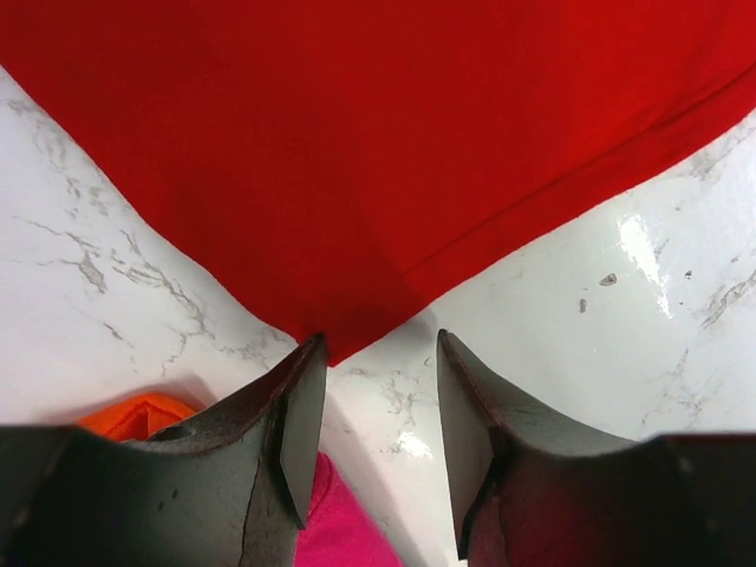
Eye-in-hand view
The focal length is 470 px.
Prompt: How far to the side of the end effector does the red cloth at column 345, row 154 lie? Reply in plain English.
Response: Close to 8 millimeters to the left.

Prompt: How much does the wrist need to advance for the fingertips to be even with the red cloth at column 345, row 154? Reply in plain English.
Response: About 19 millimeters along the axis.

